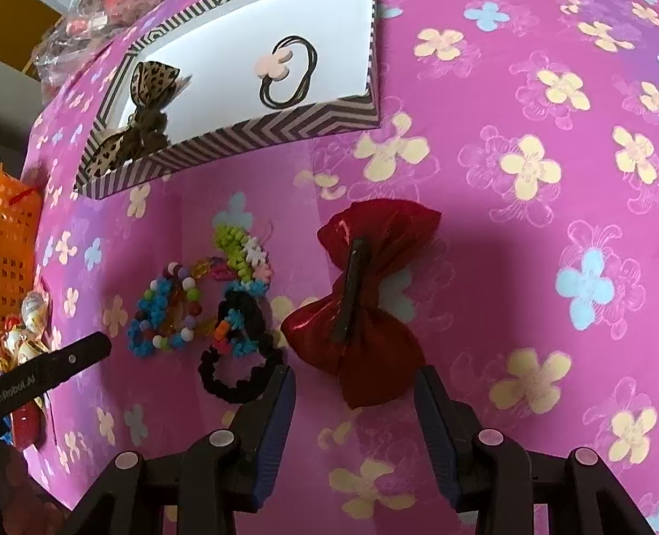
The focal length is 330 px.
(1) Tell me if pixel [393, 392] is nearer to the camera than 9 cm.
Solution: no
(2) farther from camera: pixel [582, 342] than pixel [384, 498]?
Solution: no
(3) Camera distance of pixel [401, 335]? Roughly is fine. Reply in plain English.
Solution: The camera is separated from pixel [401, 335] by 16 cm.
(4) Are the camera and pixel [491, 311] separated by more than 40 cm?
Solution: no
